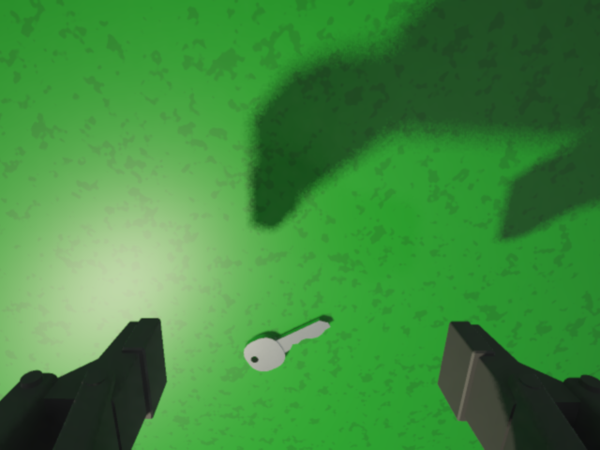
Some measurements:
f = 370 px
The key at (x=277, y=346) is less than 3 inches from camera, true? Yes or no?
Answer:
no
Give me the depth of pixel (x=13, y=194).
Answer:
5.9 inches
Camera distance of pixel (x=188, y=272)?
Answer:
6.5 inches
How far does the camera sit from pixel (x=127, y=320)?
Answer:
6.9 inches
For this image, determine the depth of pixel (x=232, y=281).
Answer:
6.6 inches
